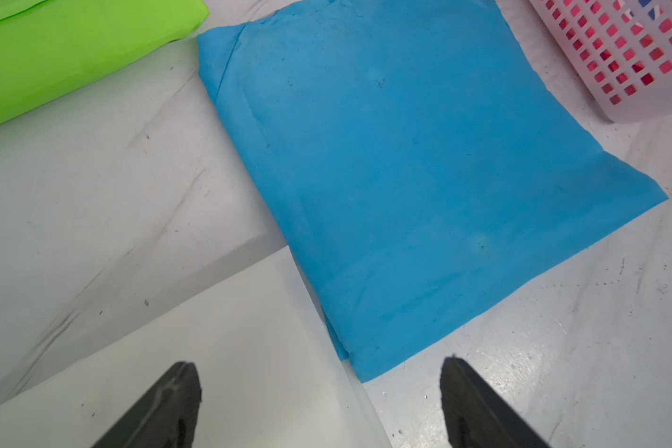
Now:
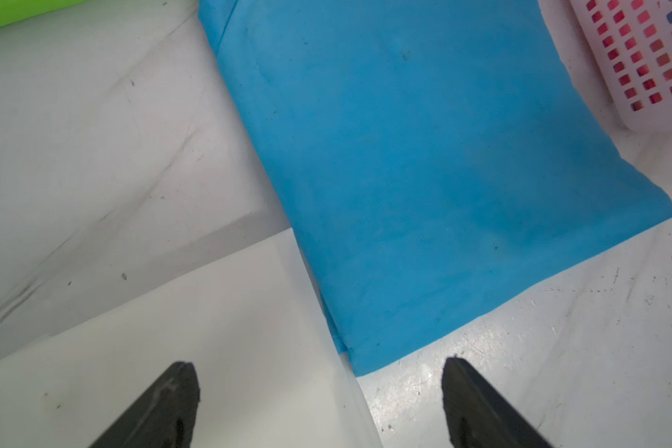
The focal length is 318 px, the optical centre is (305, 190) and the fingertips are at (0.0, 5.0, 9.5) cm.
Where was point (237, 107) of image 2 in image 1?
[235, 146]
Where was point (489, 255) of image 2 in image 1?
[477, 254]
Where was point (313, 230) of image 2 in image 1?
[308, 246]
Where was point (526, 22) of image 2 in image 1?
[496, 39]
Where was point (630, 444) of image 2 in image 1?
[663, 442]
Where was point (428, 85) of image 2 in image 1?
[405, 107]
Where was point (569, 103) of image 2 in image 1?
[545, 106]
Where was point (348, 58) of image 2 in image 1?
[329, 92]
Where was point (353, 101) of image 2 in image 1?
[337, 128]
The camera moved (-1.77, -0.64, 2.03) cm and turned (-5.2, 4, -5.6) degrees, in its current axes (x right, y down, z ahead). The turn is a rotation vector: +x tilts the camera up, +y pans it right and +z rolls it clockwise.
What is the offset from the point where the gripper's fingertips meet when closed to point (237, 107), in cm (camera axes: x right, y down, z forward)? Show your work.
Match in image 1: (235, 146)
Lens distortion: small
Without the rotation = (235, 146) rotated by (5.2, -4, 5.6) degrees = (216, 107)
Disparity in x = 216 - 237 = -21 px
Pixels from centre = 216 - 305 = -89 px
Depth = (focal length * move right - pixels from centre * move ahead) / disparity = (318 * (-1.77) - (-89) * 2.03) / (-21) = (-562.86 - (-180.67)) / (-21) = -382.19 / (-21) = 18.2 cm
Right of the camera ≈ -3.9 cm
Down from the camera ≈ -4.5 cm
From the fingertips = (right, down, depth) - fingertips = (-3.9, -4.5, 18.2) - (0.0, 5.0, 9.5) = (-3.9, -9.5, 8.7) cm
Between the fingers? no
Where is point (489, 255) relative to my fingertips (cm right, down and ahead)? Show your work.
Match in image 1: (477, 254)
Lens distortion: small
Without the rotation = (477, 254) rotated by (5.2, -4, 5.6) degrees = (442, 237)
Disparity in x = 442 - 489 = -47 px
Pixels from centre = 442 - 305 = 137 px
Depth = (focal length * move right - pixels from centre * move ahead) / disparity = (318 * (-1.77) - 137 * 2.03) / (-47) = (-562.86 - 278.11) / (-47) = -840.97 / (-47) = 17.9 cm
Right of the camera ≈ 10.3 cm
Down from the camera ≈ 3.4 cm
From the fingertips = (right, down, depth) - fingertips = (10.3, 3.4, 17.9) - (0.0, 5.0, 9.5) = (10.3, -1.6, 8.4) cm
Between the fingers? no
